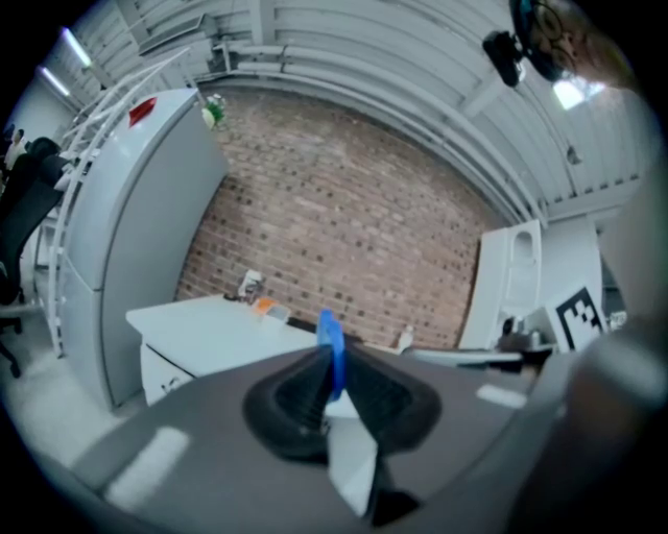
more remote of the spot at pixel (330, 186) and the container located at (279, 312): spot at pixel (330, 186)
more remote of the spot at pixel (395, 256) and the spot at pixel (259, 267): spot at pixel (395, 256)
more remote of the spot at pixel (265, 280) and the spot at pixel (399, 290): spot at pixel (399, 290)
spatial distance the spot at pixel (395, 256) to the container located at (279, 312) (centimeters): 79
camera-to-spot at pixel (376, 313) distance (centimeters): 97
the spot at pixel (380, 341) range from camera (centimeters): 96
Distance (the spot at pixel (376, 313), the spot at pixel (259, 267)) (centimeters): 77
